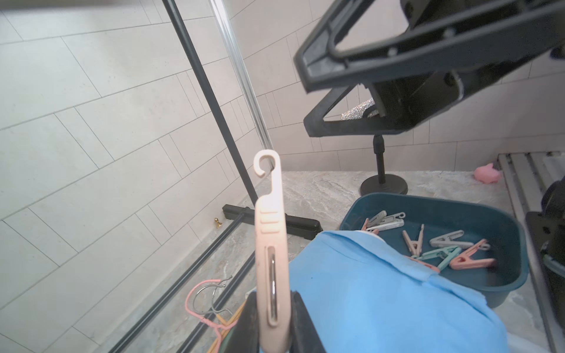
- Relative to the gripper, how far over to the left or right is the teal bin seen at (489,226)?
- 36.1 centimeters right
- How far past the fingertips, in the pointing direction, is the teal bin seen at (489,226)?
- 20.3 centimeters
